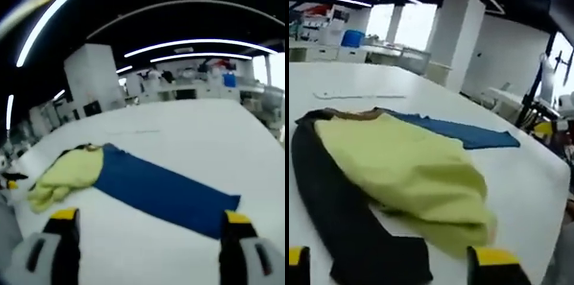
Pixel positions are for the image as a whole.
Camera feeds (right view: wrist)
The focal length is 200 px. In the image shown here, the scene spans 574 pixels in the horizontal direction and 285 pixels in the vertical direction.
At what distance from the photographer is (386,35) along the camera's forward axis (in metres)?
6.022

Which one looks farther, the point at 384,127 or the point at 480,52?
the point at 480,52

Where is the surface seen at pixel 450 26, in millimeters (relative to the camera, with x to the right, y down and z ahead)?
(587, -2711, 4230)

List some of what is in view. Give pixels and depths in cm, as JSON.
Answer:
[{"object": "garment", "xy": [406, 174], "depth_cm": 22.5}]

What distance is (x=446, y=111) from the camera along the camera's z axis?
2.162 ft

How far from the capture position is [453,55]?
4.329 metres

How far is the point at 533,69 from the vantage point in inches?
175.51

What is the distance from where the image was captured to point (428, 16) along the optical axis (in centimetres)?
516.1

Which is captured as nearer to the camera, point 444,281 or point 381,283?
point 381,283

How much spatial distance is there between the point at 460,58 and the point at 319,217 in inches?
191.48

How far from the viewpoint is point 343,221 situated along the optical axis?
0.169 m

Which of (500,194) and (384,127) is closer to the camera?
(500,194)

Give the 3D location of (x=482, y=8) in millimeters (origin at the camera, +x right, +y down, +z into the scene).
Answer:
(1454, -3300, 4184)

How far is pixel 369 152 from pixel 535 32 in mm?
5679

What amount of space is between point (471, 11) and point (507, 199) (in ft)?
16.112

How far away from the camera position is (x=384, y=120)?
415 millimetres

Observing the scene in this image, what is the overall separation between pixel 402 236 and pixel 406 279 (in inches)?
2.01

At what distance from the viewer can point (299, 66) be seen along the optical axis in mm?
730
